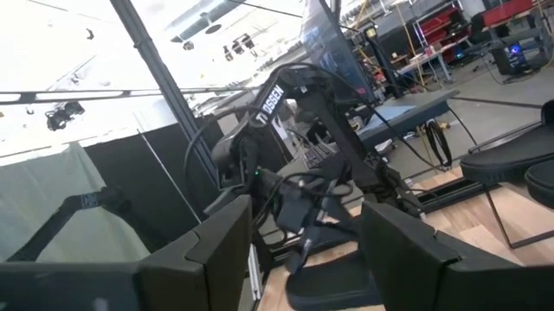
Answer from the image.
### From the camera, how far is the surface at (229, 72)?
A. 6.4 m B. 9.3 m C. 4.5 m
C

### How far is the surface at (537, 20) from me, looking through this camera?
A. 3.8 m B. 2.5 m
A

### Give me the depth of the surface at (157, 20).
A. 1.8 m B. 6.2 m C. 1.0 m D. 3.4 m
D

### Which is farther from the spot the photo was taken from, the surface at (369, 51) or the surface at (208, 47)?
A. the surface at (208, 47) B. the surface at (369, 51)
A

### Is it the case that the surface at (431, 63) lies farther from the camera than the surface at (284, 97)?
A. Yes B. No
A

